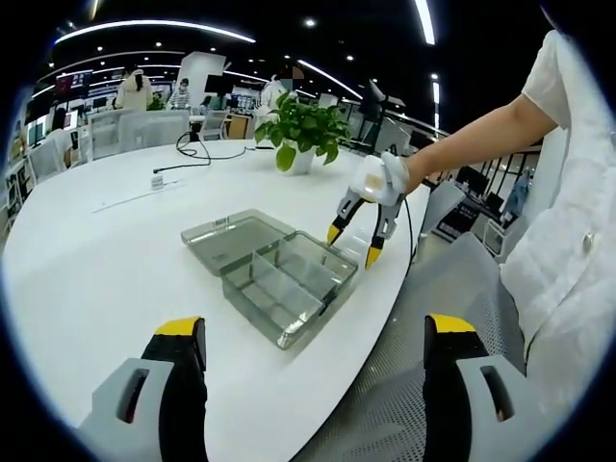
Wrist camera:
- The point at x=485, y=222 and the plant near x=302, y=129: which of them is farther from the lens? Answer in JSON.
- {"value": "point at x=485, y=222"}
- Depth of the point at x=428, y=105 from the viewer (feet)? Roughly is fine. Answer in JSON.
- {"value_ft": 13}
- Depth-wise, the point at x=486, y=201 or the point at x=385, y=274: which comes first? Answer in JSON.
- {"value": "point at x=385, y=274"}
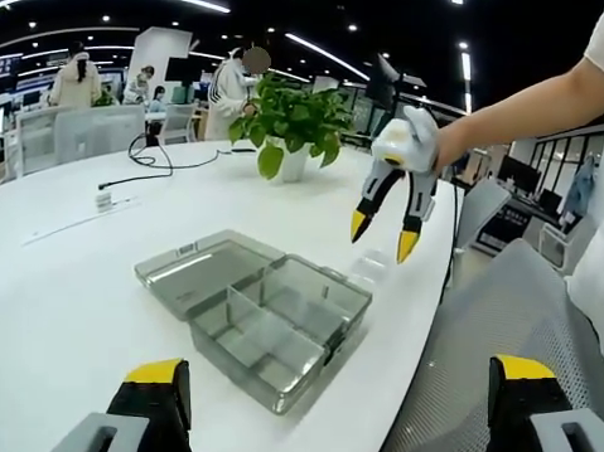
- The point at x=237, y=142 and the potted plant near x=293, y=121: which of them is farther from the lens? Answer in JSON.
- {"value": "point at x=237, y=142"}
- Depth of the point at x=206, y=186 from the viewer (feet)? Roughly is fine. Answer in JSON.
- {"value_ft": 2}
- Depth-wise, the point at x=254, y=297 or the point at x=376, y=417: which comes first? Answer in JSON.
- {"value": "point at x=376, y=417"}
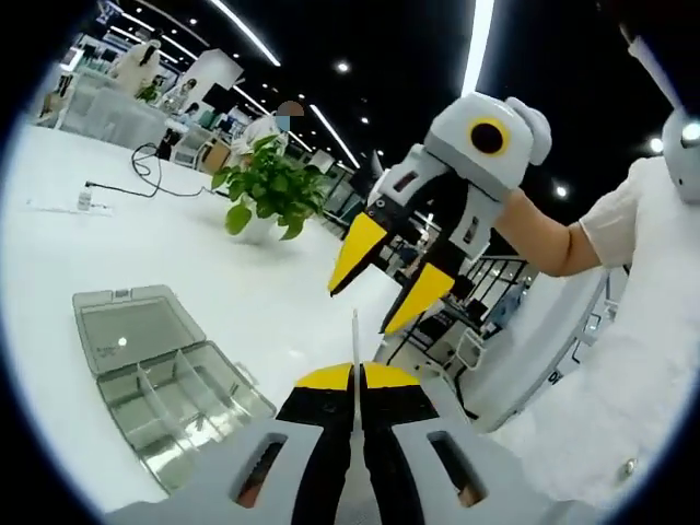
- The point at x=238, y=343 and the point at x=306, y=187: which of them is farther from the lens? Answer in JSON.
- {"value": "point at x=306, y=187"}
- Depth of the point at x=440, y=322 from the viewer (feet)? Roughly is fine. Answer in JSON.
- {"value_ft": 9}
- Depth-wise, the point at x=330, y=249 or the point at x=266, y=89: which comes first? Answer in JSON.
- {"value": "point at x=330, y=249"}
